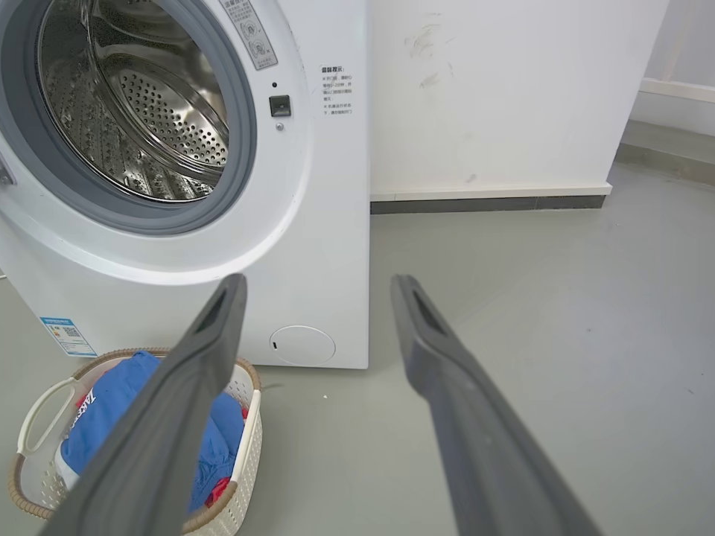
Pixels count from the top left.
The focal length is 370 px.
Prompt: Of pixel 491,418 and pixel 563,380, which is a longer way from the camera?
Response: pixel 563,380

Prompt: Pixel 30,103 and pixel 30,57: distance? Use mm.
Response: 58 mm

Prompt: what is distance of pixel 406,243 to the camera
Use mm.
Response: 1030 mm

